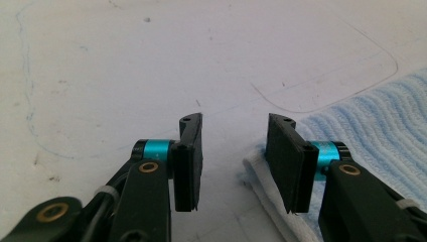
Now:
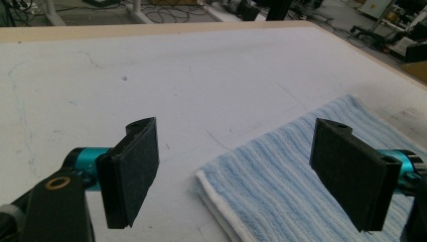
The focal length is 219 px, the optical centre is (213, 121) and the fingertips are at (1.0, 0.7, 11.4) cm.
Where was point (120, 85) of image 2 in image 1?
[141, 27]
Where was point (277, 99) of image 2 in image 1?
[349, 44]
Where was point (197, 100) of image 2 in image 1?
[239, 45]
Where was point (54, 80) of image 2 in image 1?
[65, 22]
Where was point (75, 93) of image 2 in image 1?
[87, 37]
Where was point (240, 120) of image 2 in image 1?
[296, 71]
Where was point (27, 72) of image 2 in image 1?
[36, 13]
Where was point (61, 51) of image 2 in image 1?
out of view
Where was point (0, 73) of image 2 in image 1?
[7, 14]
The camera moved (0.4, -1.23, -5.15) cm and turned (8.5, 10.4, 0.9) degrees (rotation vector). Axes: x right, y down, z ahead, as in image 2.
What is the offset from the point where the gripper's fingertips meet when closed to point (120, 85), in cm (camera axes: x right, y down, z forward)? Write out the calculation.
Same point in image 1: (141, 27)
Lens distortion: small
With the camera's turn undone = (141, 27) rotated by (-8.5, -10.4, -0.9) degrees = (98, 59)
Shift in y = 59 - 85 = -26 px
Pixels from centre = 59 - 121 = -62 px
Depth = (focal length × move down - pixels from centre × move ahead) / shift = (219 × (-1.23) - (-62) × (-5.15)) / (-26) = (-269.37 - 319.3) / (-26) = -588.67 / (-26) = 22.6 cm
Right of the camera = (x - centre x) × depth / focal length = (120 - 213) × 22.6 / 219 = -9.6 cm
Down from the camera = (y - centre y) × depth / focal length = (85 - 121) × 22.6 / 219 = -3.7 cm
From the fingertips = (right, down, depth) - fingertips = (-9.6, -3.7, 22.6) - (1.0, 0.7, 11.4) = (-10.6, -4.4, 11.2) cm
If I closed now, would that point be between the fingertips? no
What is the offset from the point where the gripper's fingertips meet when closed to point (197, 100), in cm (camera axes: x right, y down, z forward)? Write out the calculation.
Same point in image 1: (239, 45)
Lens distortion: small
With the camera's turn undone = (239, 45) rotated by (-8.5, -10.4, -0.9) degrees = (198, 80)
Shift in y = 80 - 100 = -20 px
Pixels from centre = 80 - 121 = -41 px
Depth = (focal length × move down - pixels from centre × move ahead) / shift = (219 × (-1.23) - (-41) × (-5.15)) / (-20) = (-269.37 - 211.15) / (-20) = -480.52 / (-20) = 24.0 cm
Right of the camera = (x - centre x) × depth / focal length = (197 - 213) × 24.0 / 219 = -1.8 cm
Down from the camera = (y - centre y) × depth / focal length = (100 - 121) × 24.0 / 219 = -2.3 cm
From the fingertips = (right, down, depth) - fingertips = (-1.8, -2.3, 24.0) - (1.0, 0.7, 11.4) = (-2.8, -3.0, 12.6) cm
If I closed now, would that point be between the fingertips? no
